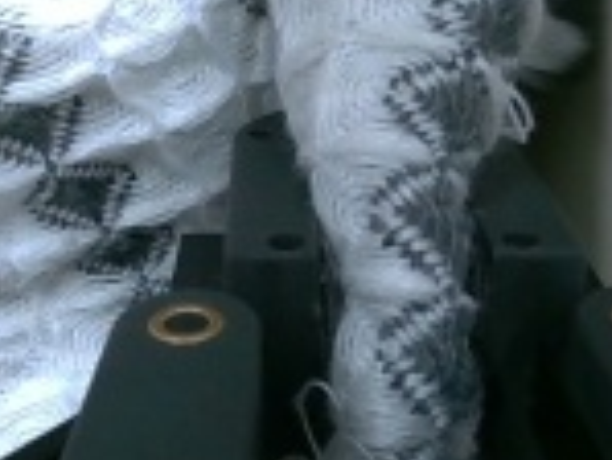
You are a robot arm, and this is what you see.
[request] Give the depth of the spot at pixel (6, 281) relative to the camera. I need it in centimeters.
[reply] Its depth is about 9.6 cm.
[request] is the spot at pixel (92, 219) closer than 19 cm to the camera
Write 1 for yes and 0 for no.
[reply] 1
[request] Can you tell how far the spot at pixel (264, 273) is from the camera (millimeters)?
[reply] About 75 mm from the camera.
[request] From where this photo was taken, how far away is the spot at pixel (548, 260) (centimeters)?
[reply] Roughly 7.4 cm.
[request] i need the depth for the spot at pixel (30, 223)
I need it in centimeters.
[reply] The spot at pixel (30, 223) sits about 9.6 cm away.
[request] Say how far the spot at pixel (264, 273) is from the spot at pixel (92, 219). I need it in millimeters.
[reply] Close to 31 mm.
